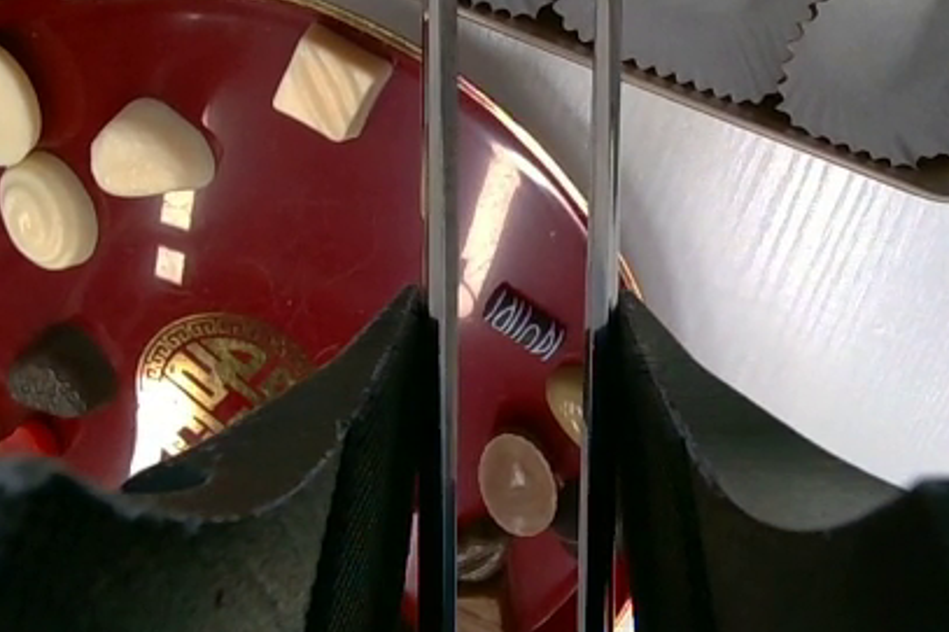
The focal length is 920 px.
Prompt: Of the two sideways gaps around the chocolate at (61, 376), is the gap to the left border the larger one?
Response: No

Prompt: Which half, top or bottom, does the plate at (218, 290) occupy after the frame is given a three-quarter turn anticlockwise?
Response: Top

